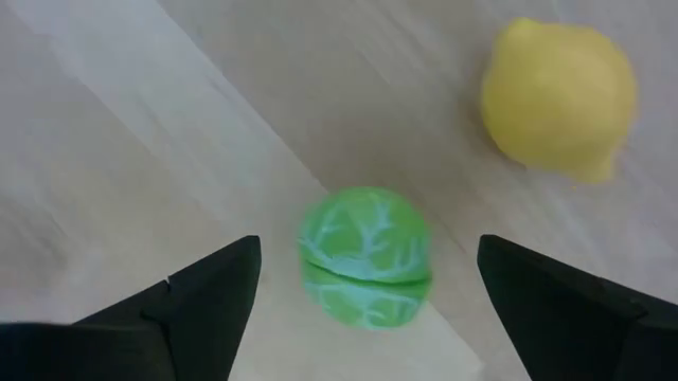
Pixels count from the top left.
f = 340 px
Input: How broad is the green round produce at (366,232) in centimetres? Return JSON.
Output: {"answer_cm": 4.3}
Input: Looking at the yellow lemon at (558,85), how wide is it in centimetres? Return JSON.
Output: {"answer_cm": 4.8}
Input: How far back from the lens is the yellow lemon at (558,85) in centimetres? Return JSON.
Output: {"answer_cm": 10.2}
Input: At what distance from the camera does the green round produce at (366,232) appear in centimetres? Return JSON.
Output: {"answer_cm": 11.2}
